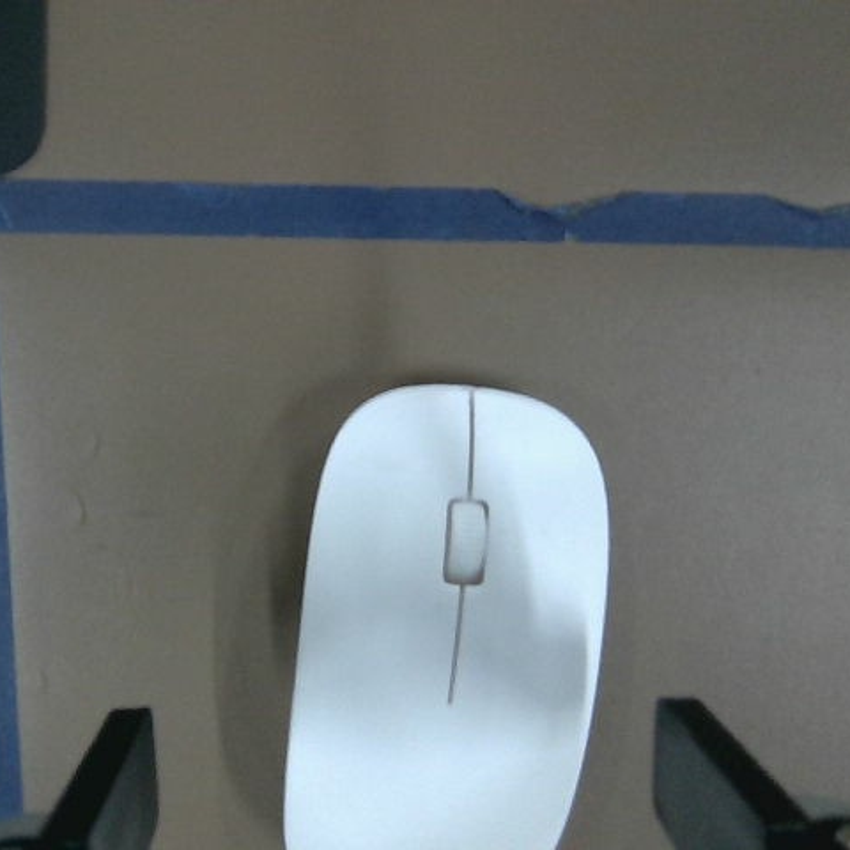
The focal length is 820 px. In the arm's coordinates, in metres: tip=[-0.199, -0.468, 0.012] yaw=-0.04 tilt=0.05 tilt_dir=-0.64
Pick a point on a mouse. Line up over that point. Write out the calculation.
Mouse: pixel (448, 618)
Spot straight below the gripper: (398, 721)
Offset right in the picture: about 0.009 m
Offset up in the picture: about 0.020 m
Picture right, in the arm's axes = (cos(yaw), sin(yaw)) = (cos(-0.04), sin(-0.04)) = (0.999, -0.040)
Picture up, in the arm's axes = (-sin(yaw), cos(yaw)) = (0.040, 0.999)
Move = offset right * picture right + offset up * picture up = 0.009 * (0.999, -0.040) + 0.020 * (0.040, 0.999) = (0.010, 0.020) m
Target = tip + move = (-0.199, -0.468) + (0.010, 0.020) = (-0.189, -0.448) m
Length of the move = sqrt(0.010^2 + 0.020^2) = 0.022 m
Lined up to begin with (within 0.02 m)? 0.022 >= 0.02, so no
